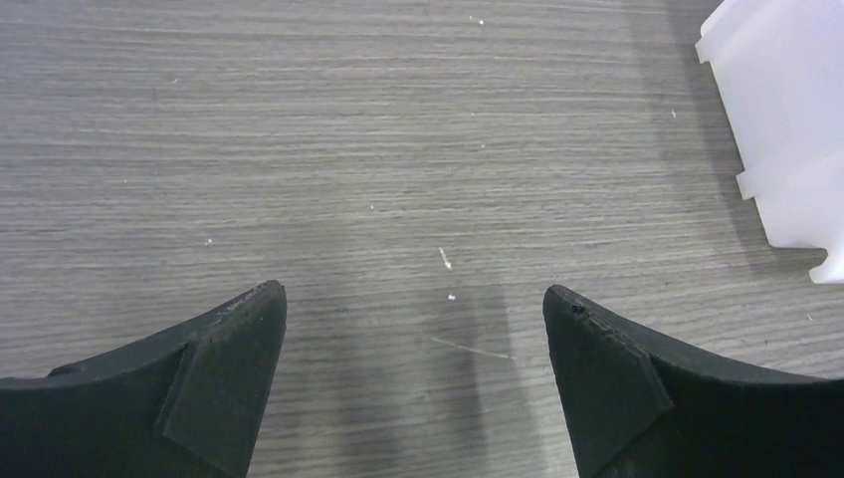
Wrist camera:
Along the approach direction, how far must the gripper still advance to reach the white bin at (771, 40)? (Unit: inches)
Roughly 5.0 in
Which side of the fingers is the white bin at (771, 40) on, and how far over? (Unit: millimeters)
174 mm right
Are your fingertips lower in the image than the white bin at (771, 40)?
Yes
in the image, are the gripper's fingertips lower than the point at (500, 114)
Yes
